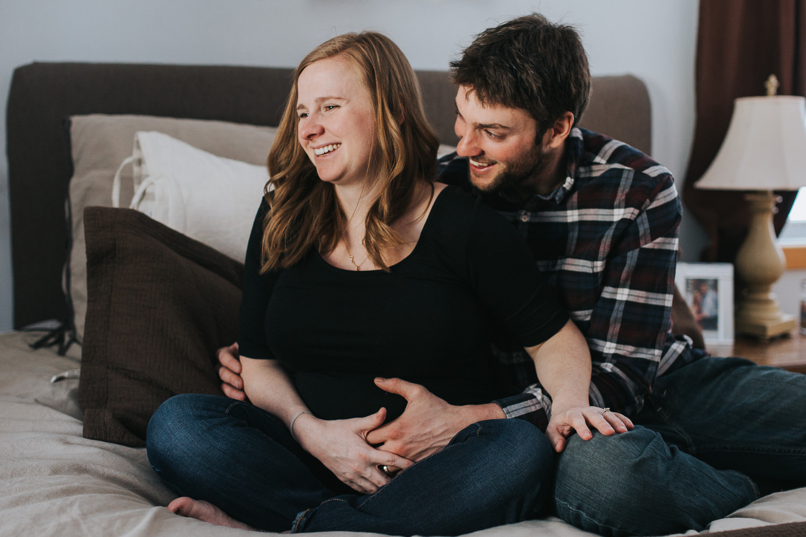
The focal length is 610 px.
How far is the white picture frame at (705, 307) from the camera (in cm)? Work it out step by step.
Endpoints: (706, 263), (707, 344)
Physical size ≈ 26.9 cm
Size in the image = √((707 - 706)² + (344 - 263)²) = 81 px
Depth = focal length · physical size / size in the image = 610 · 26.9 / 81 = 202.6 cm
